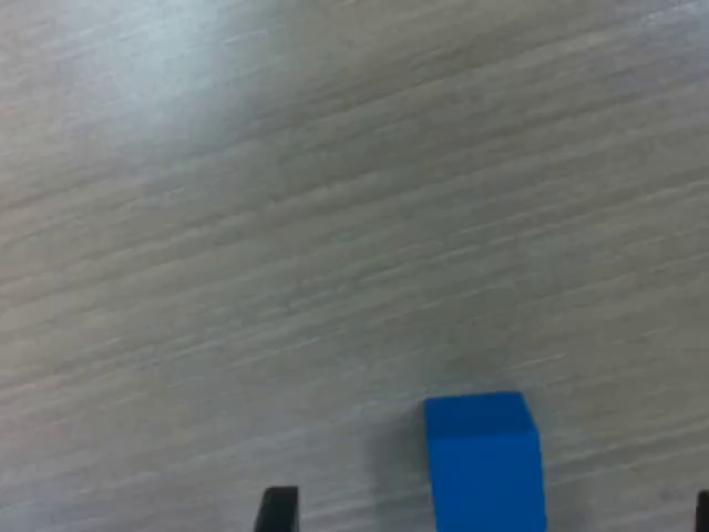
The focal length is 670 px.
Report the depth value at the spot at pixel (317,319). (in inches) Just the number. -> 7
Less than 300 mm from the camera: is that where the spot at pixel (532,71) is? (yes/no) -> yes
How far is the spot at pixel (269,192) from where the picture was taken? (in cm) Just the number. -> 17
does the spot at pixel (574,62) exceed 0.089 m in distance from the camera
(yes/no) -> yes
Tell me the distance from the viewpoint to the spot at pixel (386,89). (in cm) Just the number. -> 17
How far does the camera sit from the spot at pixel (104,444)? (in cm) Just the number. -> 19
